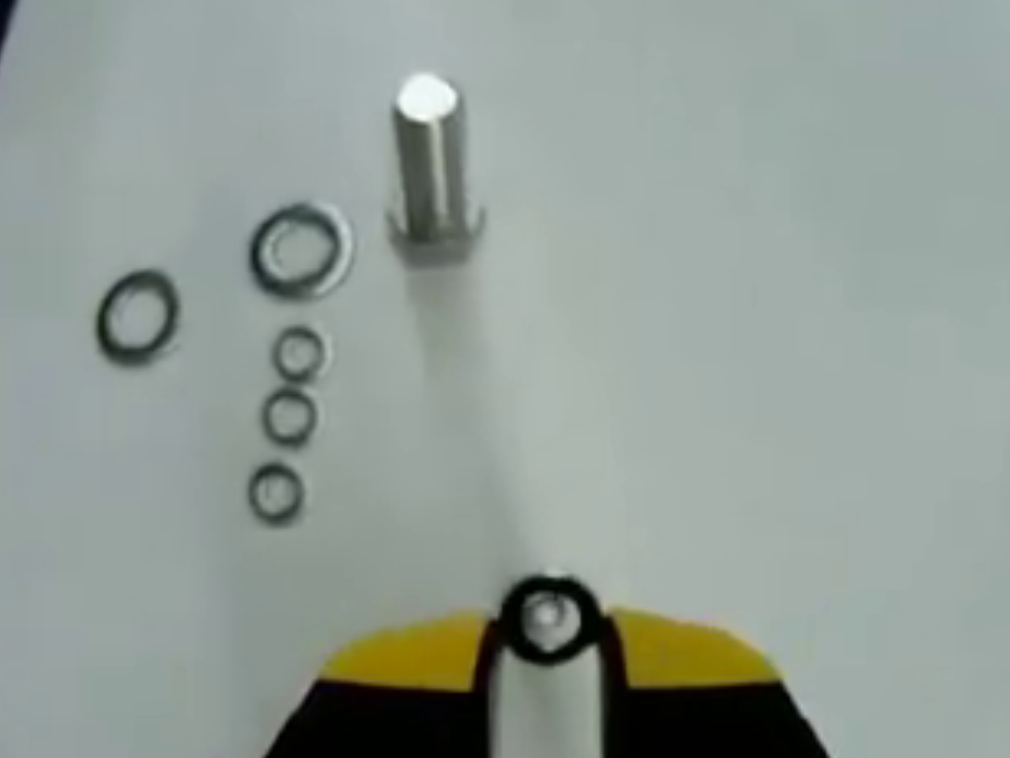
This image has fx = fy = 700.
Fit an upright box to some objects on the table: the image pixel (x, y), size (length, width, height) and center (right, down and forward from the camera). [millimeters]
silver metal bolt: [434, 221], [23, 21, 68], [-22, -55, 197] mm

